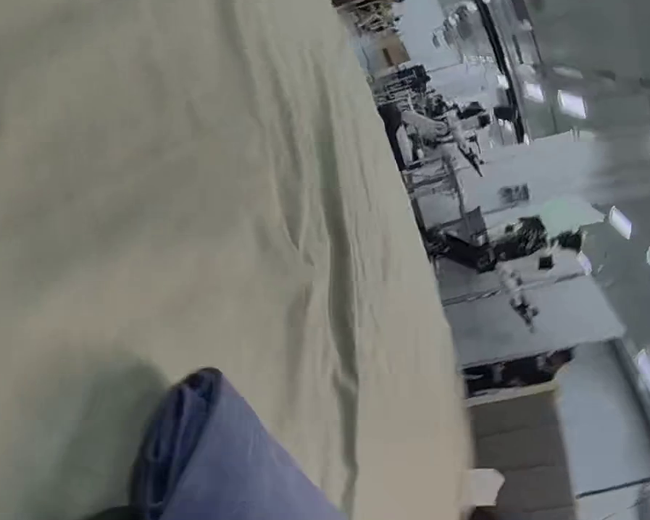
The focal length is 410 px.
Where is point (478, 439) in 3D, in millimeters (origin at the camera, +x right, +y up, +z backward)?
(565, -635, -1320)

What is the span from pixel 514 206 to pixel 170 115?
6598 millimetres

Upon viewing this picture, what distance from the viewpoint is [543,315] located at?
322.9 cm

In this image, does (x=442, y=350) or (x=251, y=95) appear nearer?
(x=251, y=95)

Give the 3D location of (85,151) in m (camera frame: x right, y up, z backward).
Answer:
(-0.076, 0.038, -0.117)

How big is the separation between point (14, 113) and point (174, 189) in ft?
0.237

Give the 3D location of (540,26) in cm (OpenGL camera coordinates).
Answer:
(404.9, 461.9, -645.6)

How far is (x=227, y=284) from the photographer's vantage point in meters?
0.175

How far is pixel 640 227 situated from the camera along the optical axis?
684.8cm

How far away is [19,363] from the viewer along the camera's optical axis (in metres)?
0.078

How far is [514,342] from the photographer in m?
3.084

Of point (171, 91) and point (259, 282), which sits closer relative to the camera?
point (171, 91)

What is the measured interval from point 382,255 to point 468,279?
3904 mm

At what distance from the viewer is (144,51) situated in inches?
6.26

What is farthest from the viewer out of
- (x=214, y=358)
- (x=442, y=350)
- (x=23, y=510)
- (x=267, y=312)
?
(x=442, y=350)

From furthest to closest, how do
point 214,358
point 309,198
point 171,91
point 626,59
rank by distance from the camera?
point 626,59 > point 309,198 > point 171,91 > point 214,358

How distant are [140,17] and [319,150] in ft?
0.730

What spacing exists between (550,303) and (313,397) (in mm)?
3712

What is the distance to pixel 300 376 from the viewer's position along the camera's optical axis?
0.214 m

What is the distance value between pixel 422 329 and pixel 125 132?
66.5 cm

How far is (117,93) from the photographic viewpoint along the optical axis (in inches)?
5.42

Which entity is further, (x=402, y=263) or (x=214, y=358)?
(x=402, y=263)

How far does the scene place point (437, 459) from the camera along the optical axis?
1.973 ft
